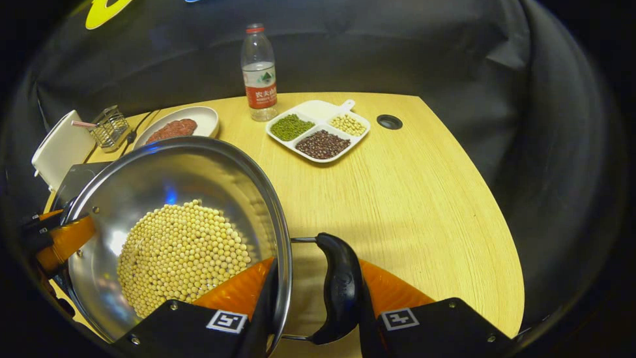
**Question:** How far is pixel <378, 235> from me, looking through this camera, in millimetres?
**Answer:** 236 millimetres

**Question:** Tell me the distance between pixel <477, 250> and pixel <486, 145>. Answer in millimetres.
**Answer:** 493 millimetres

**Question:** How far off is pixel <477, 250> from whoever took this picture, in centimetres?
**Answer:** 20.5 centimetres

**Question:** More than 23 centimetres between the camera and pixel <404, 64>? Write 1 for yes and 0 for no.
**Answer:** 1

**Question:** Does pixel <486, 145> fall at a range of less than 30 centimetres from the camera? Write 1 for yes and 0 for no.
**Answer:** 0

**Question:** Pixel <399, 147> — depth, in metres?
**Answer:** 0.350 metres

